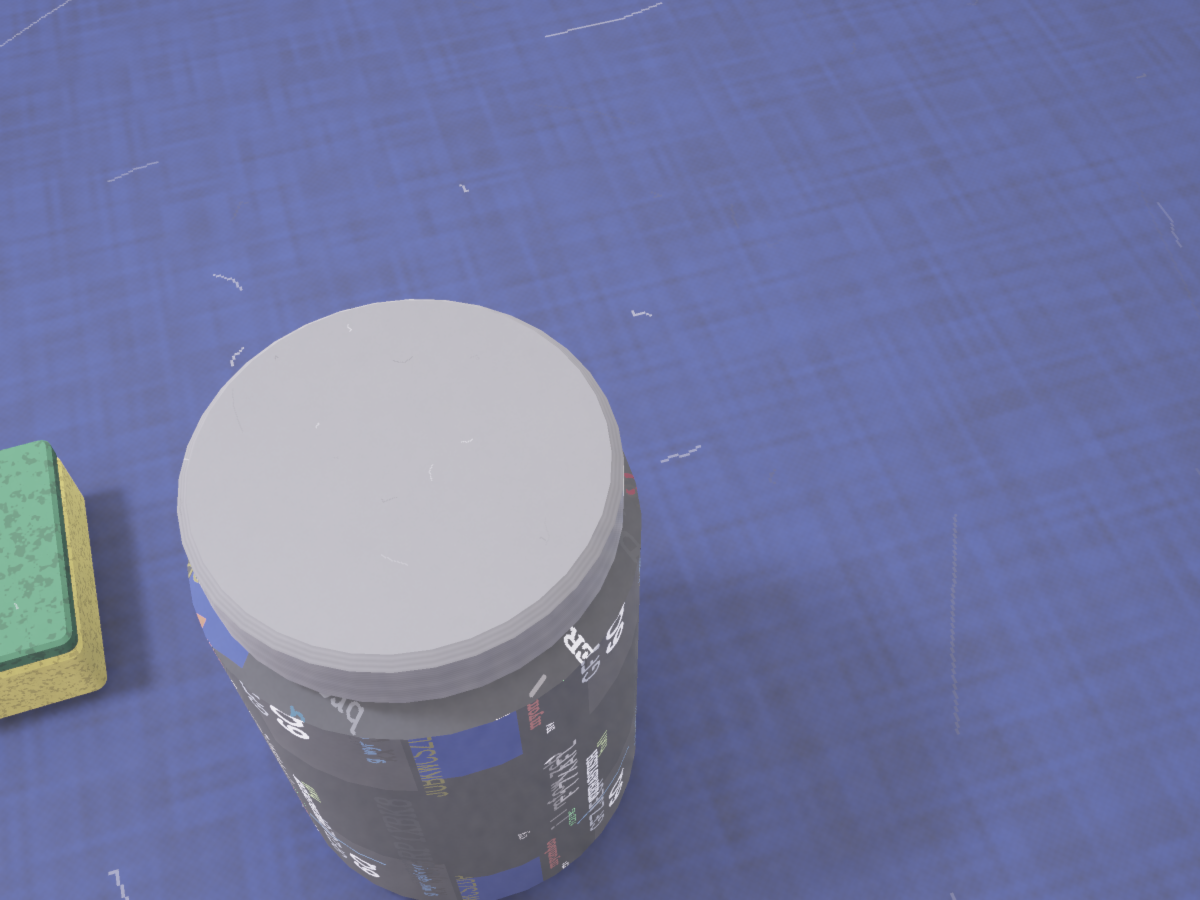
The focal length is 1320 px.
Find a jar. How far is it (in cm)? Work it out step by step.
Location: (425, 589)
Endpoints: (208, 641), (639, 565)
Size in the image = √((639 - 208)² + (641 - 565)²) = 438 px
Real size ≈ 7.2 cm
Distance = focal length · real size / size in the image = 1320 · 7.2 / 438 = 21.7 cm
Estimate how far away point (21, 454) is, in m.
0.33
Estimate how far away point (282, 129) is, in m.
0.43
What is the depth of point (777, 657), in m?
0.32
